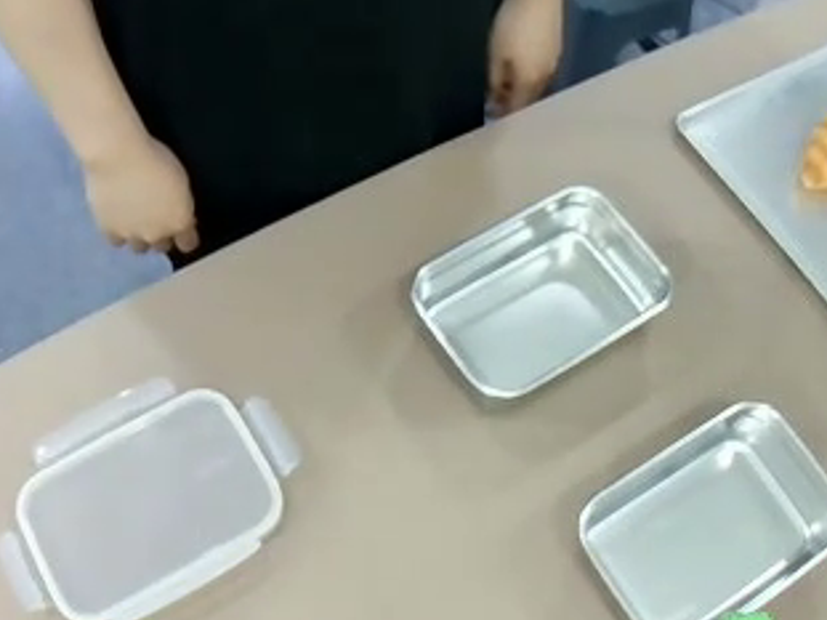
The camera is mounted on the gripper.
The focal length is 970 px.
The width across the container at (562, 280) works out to 0.127 meters.
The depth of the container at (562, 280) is 0.792 meters.
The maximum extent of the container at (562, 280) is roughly 0.178 meters.
